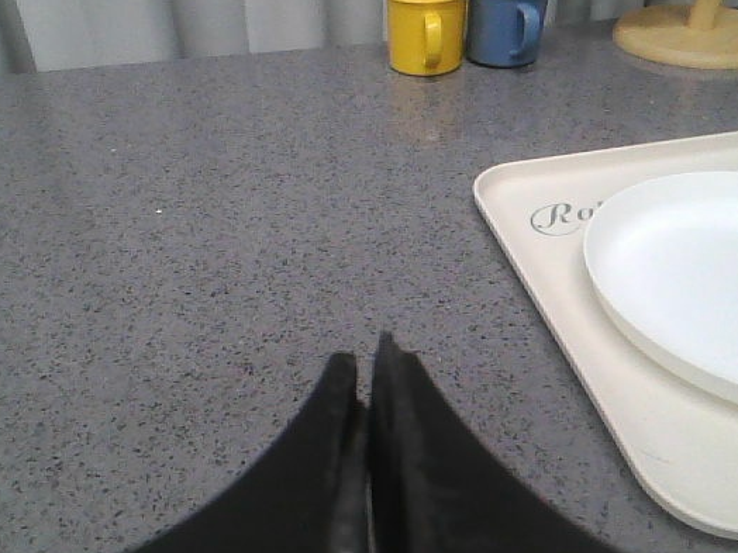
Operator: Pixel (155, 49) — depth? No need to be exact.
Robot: ~66 cm
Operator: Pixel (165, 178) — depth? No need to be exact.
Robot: ~48 cm
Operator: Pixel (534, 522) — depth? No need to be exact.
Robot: ~7 cm
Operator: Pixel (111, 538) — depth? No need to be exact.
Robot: ~26 cm
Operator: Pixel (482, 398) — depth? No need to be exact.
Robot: ~31 cm
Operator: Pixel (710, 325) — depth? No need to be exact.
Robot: ~33 cm
